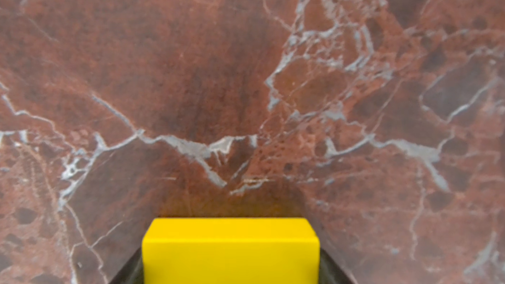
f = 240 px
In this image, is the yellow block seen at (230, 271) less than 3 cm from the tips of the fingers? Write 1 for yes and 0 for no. 1
